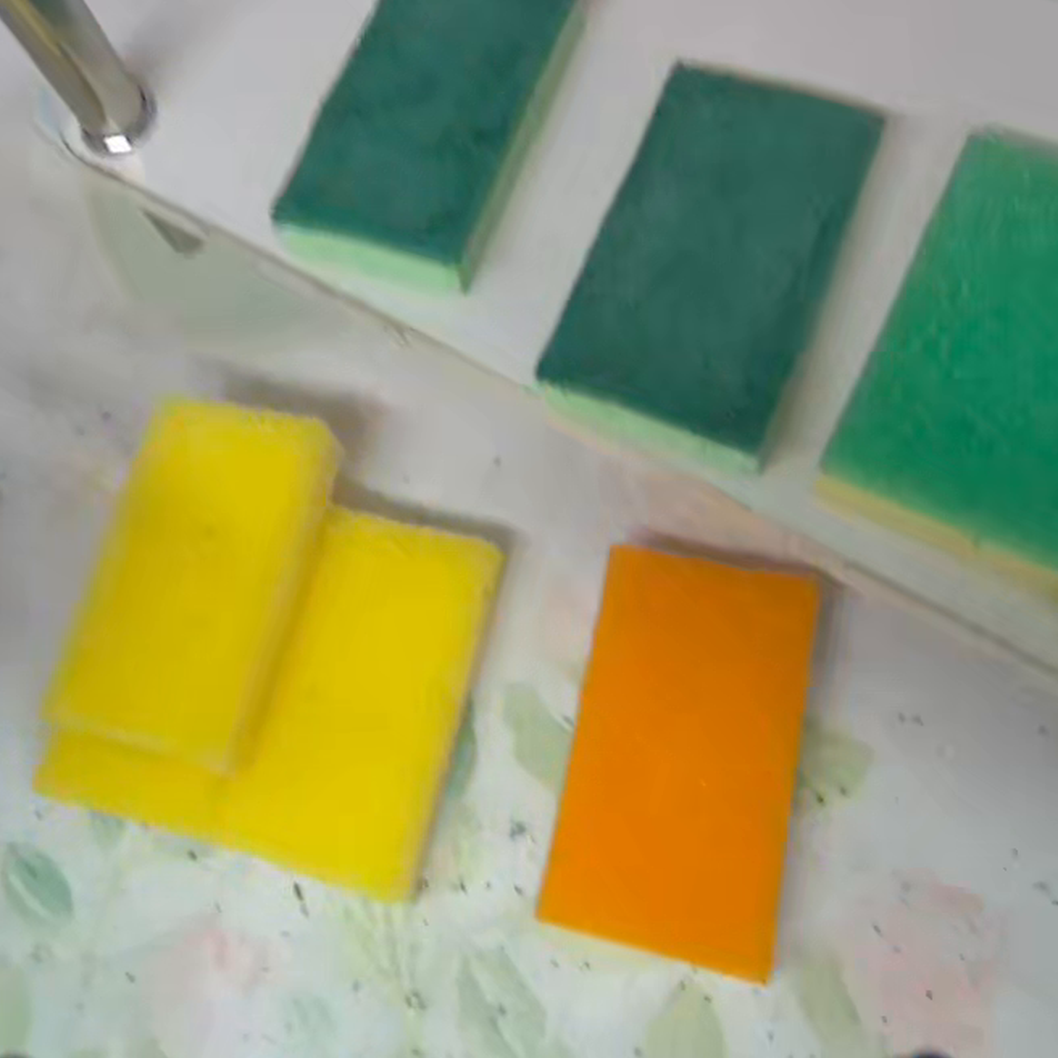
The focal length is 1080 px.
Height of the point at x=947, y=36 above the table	65 mm
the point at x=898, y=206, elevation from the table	68 mm
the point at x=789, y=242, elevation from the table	86 mm
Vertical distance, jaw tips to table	259 mm
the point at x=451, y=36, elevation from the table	86 mm
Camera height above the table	364 mm
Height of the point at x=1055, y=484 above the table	86 mm
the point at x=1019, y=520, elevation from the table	85 mm
